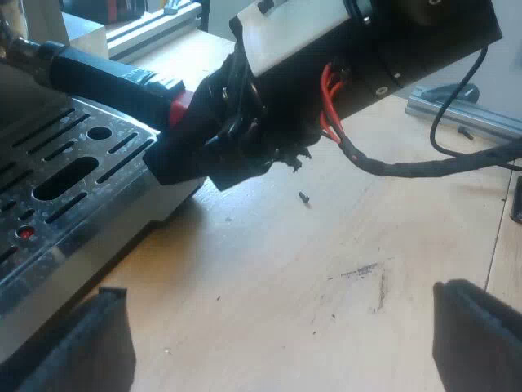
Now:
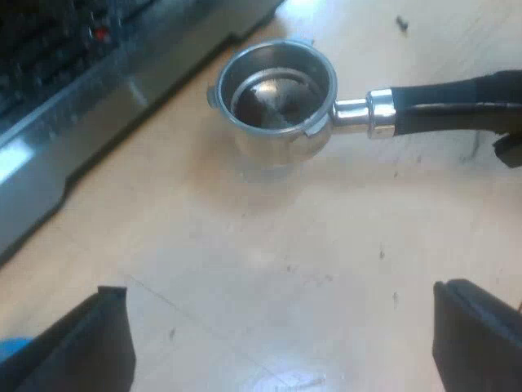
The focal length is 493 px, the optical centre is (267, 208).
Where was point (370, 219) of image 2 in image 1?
[296, 378]
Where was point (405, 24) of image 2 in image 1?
[307, 198]
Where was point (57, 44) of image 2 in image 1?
out of view
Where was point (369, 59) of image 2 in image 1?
[279, 229]
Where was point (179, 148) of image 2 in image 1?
hidden
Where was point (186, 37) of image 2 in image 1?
[108, 228]
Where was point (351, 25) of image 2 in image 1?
[260, 203]
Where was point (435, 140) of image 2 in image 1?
[346, 295]
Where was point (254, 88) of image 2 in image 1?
moved
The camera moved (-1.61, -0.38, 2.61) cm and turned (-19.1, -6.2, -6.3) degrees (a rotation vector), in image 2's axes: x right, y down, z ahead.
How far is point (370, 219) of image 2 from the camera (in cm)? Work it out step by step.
In image 1: (296, 378)
Lens distortion: small
Without the rotation = (296, 378) rotated by (19.1, 6.2, 6.3) degrees = (338, 213)
Parallax in x = 338 - 370 = -32 px
Pixels from centre = 338 - 267 = 71 px
Depth = (focal length * move right - pixels from centre * move ahead) / parallax = (493 * (-1.61) - 71 * 2.61) / (-32) = (-793.73 - 185.31) / (-32) = -979.04 / (-32) = 30.6 cm
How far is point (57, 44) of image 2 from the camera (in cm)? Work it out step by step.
In image 1: out of view, so can't triangulate
Estimated depth ~ 27.7 cm
